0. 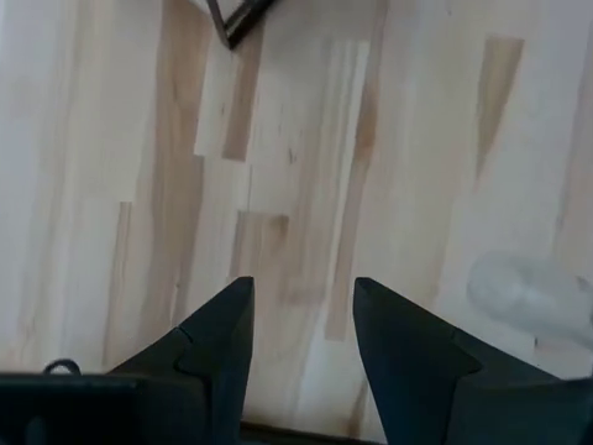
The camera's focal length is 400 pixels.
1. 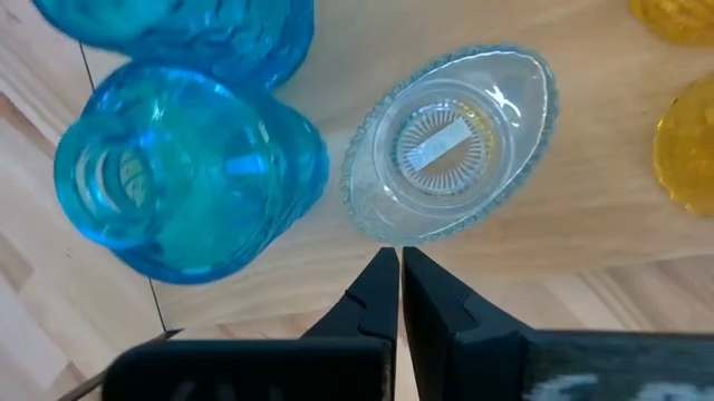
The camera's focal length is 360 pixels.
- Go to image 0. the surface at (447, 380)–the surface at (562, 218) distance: 345 mm.
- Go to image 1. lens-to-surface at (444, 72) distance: 159 mm.
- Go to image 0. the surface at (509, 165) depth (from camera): 342 mm.
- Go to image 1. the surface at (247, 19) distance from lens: 119 mm.
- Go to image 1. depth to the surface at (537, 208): 161 mm.
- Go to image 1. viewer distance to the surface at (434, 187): 165 mm.
